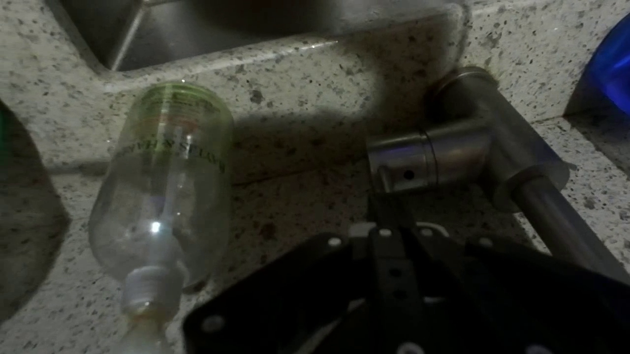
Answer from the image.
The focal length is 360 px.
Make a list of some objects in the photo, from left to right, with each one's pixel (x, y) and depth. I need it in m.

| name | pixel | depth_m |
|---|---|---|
| stainless steel sink | [123, 35] | 0.292 |
| clear soap bottle | [158, 222] | 0.185 |
| metal faucet | [479, 137] | 0.237 |

